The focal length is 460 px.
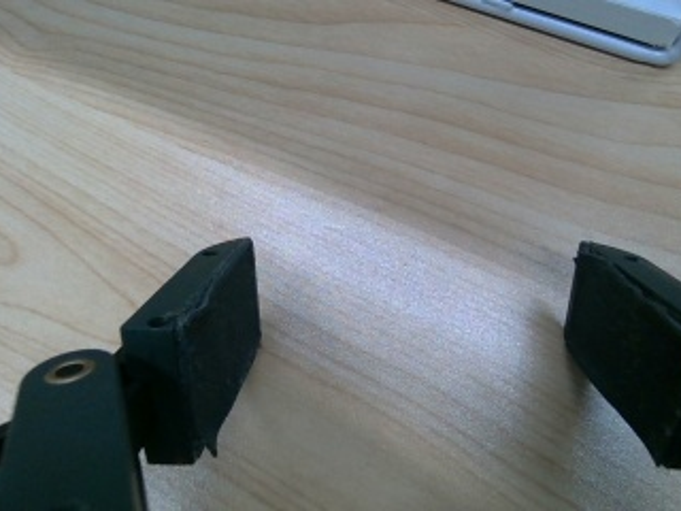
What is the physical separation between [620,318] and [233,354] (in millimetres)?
65

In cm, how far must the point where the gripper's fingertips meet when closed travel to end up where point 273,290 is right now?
3.3

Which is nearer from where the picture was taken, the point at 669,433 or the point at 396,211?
the point at 669,433

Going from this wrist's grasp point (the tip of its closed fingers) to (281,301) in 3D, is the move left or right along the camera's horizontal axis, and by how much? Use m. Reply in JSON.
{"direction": "left", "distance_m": 0.031}

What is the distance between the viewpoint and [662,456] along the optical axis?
0.063 meters

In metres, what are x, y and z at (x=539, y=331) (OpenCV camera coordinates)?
(0.046, 0.017, 0.103)

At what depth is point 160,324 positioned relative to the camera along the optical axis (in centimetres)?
6.6

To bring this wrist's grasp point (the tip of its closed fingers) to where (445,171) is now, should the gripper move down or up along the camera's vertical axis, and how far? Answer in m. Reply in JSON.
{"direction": "up", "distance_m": 0.030}

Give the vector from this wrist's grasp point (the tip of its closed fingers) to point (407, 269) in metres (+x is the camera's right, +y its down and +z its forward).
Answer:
(-0.001, -0.003, 0.001)

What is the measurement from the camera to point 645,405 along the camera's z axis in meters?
0.067

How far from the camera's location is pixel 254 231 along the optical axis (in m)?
0.120

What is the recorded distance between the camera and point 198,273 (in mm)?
78

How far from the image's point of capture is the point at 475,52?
0.146 metres

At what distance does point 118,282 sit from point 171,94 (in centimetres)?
6.2

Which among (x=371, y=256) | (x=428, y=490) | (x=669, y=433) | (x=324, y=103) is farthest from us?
(x=324, y=103)

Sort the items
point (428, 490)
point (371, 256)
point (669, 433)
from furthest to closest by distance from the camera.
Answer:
point (371, 256), point (428, 490), point (669, 433)

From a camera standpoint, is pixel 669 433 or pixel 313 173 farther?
pixel 313 173

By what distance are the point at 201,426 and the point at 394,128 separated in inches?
3.78

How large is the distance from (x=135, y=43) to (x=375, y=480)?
0.495ft

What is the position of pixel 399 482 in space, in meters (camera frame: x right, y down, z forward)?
(0.012, 0.045, 0.091)

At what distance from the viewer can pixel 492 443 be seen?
0.092m

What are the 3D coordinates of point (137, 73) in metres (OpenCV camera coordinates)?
(-0.063, -0.057, 0.150)

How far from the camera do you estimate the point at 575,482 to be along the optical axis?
8.8cm

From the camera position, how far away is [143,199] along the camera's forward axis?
12.7 centimetres

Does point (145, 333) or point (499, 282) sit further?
point (499, 282)

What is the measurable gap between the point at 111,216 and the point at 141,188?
0.011 metres

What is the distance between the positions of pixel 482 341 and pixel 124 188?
0.331ft
